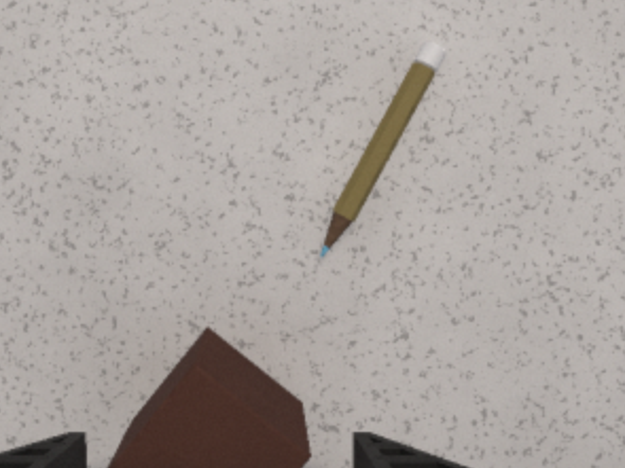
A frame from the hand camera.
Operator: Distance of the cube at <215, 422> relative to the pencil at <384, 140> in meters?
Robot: 0.127 meters
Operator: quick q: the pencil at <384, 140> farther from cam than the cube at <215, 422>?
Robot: yep
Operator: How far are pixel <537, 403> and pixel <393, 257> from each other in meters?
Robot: 0.088 meters
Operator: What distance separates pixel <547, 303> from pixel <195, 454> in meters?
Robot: 0.159 meters
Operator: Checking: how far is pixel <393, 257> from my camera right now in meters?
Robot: 0.275 meters
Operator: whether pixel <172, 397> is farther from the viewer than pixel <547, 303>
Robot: nope
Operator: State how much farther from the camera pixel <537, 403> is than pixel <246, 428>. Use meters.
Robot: 0.063 meters
